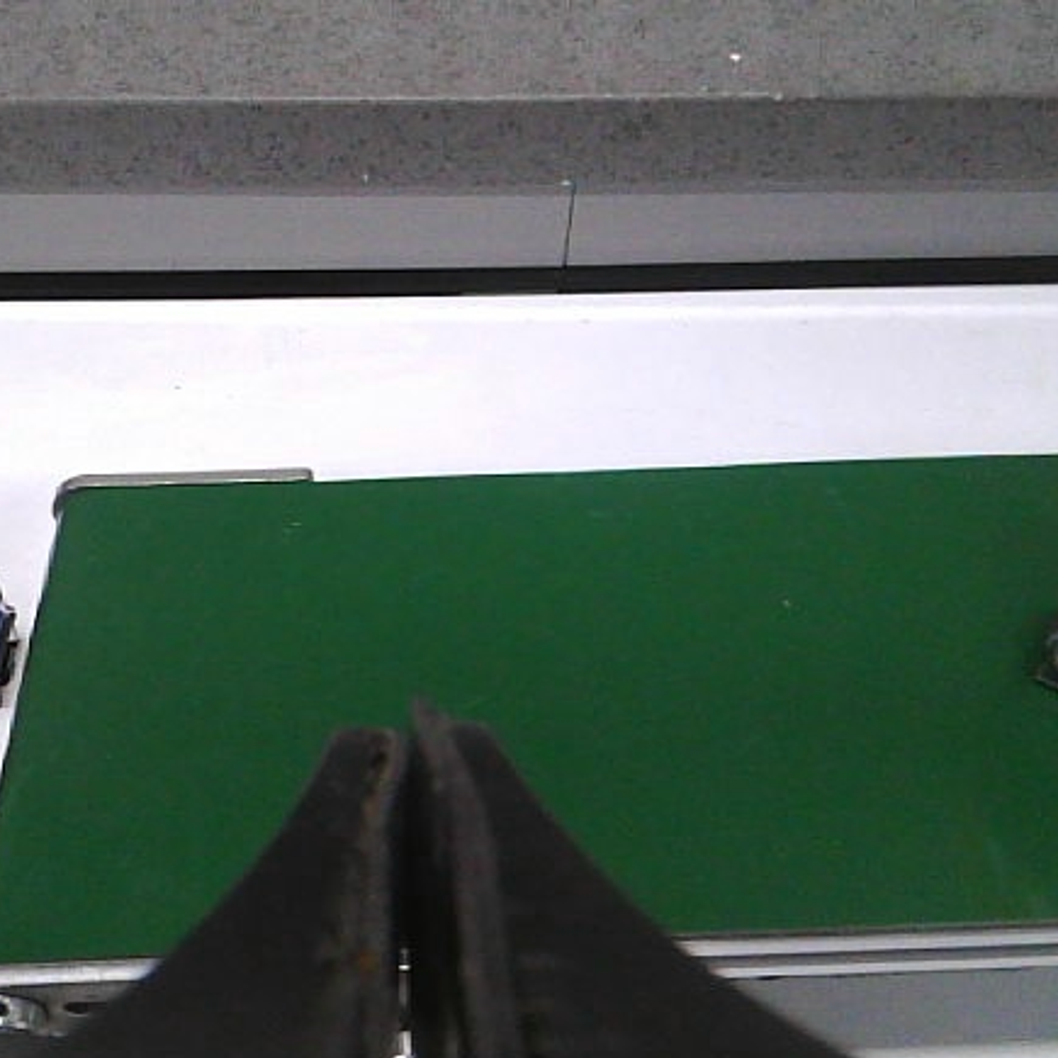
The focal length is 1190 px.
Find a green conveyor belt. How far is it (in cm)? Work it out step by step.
Location: (752, 674)
Endpoints: (16, 727), (1041, 686)
Apparent size = sqrt((1041 - 16)**2 + (727 - 686)**2) = 1026 px
Physical size ~ 26.4 cm
Depth = focal length * physical size / apparent size = 1190 * 26.4 / 1026 = 30.6 cm
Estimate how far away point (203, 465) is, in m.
0.471
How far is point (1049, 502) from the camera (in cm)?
35.6
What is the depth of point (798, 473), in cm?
36.7
